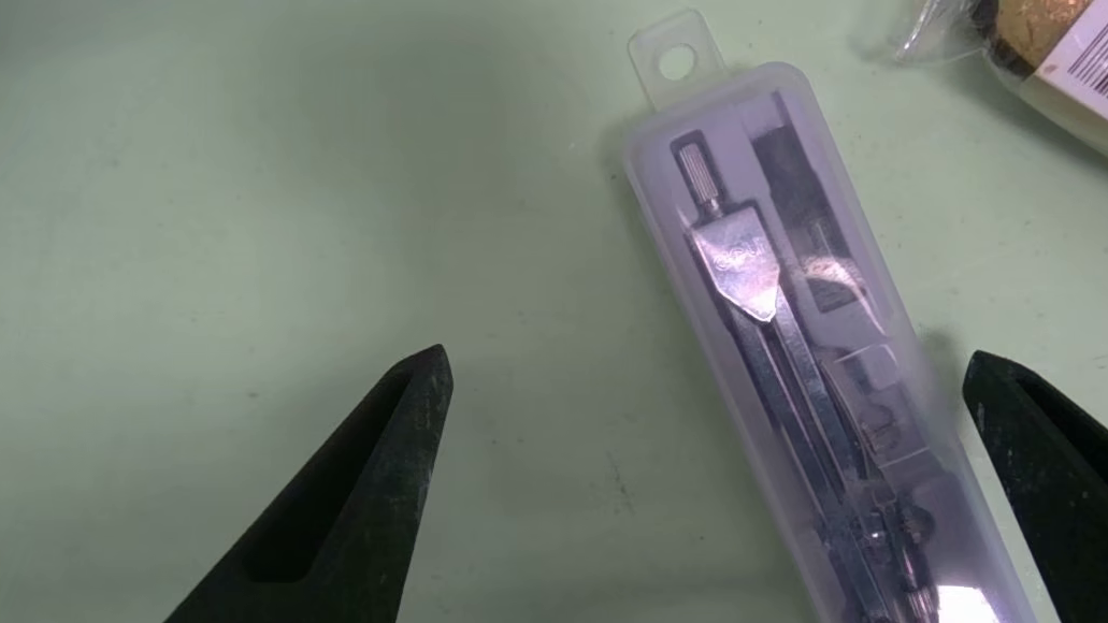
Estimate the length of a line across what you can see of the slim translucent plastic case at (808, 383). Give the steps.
Physical span: about 3.6 cm
Opposite edges: (734, 416), (916, 338)
Apparent span = sqrt((916 - 734)^2 + (416 - 338)^2) = 198 px
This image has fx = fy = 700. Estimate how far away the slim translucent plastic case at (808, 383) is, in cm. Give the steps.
Depth = focal length * physical span / apparent span = 700 * 3.6 / 198 = 12.7 cm
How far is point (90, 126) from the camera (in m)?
0.146
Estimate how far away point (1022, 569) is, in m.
0.136
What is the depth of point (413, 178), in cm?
14.2
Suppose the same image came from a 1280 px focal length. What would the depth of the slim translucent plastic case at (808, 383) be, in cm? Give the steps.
Depth = focal length * physical span / apparent span = 1280 * 3.6 / 198 = 23.3 cm
